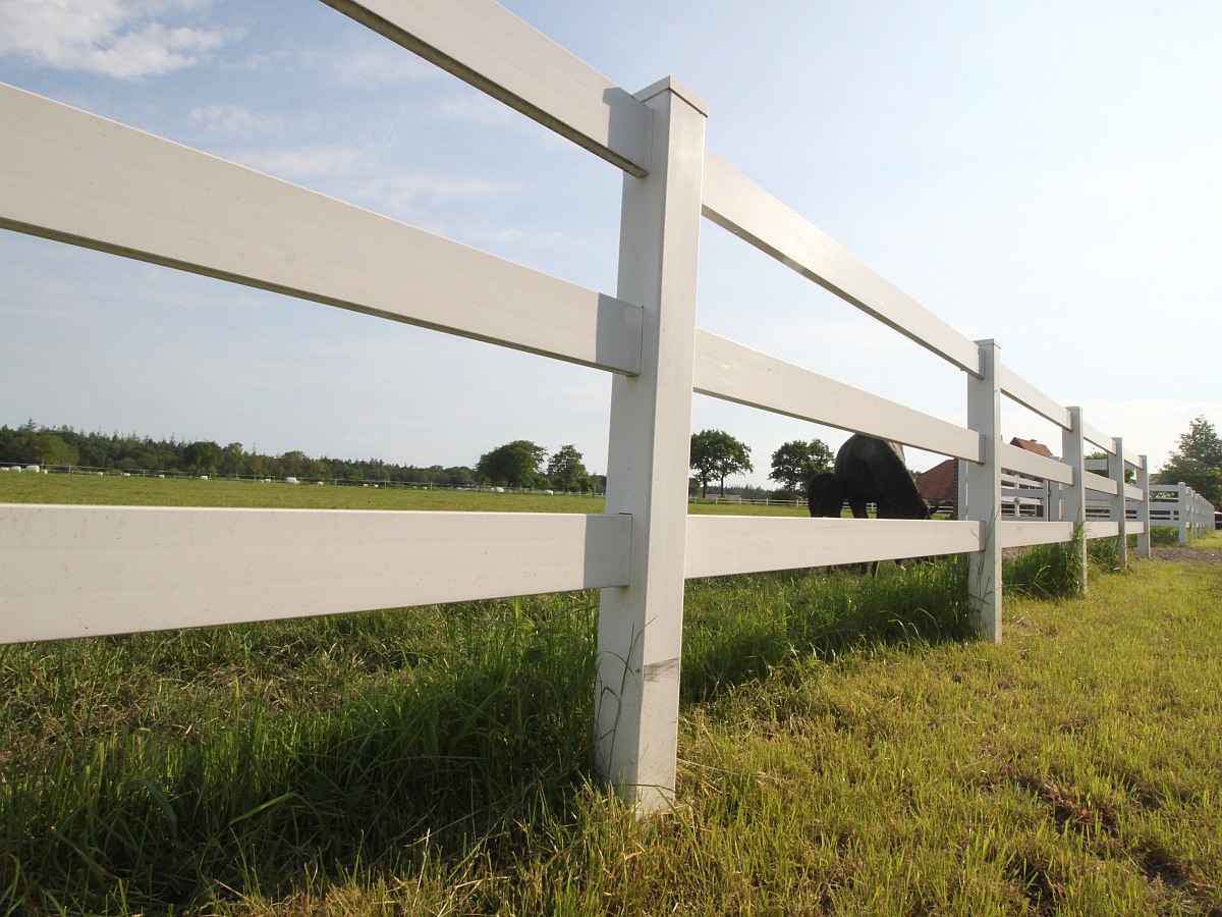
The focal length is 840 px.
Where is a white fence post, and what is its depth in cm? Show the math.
Pixel: (654, 456)
Edge pixels: (634, 803), (673, 85)
Size in the image = sqrt((673 - 634)^2 + (803 - 85)^2) = 719 px
Actual size ≈ 137.0 cm
Depth = focal length * actual size / size in the image = 840 * 137.0 / 719 = 160.1 cm
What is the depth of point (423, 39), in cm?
139.2
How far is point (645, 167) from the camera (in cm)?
160.9
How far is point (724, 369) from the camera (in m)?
1.715
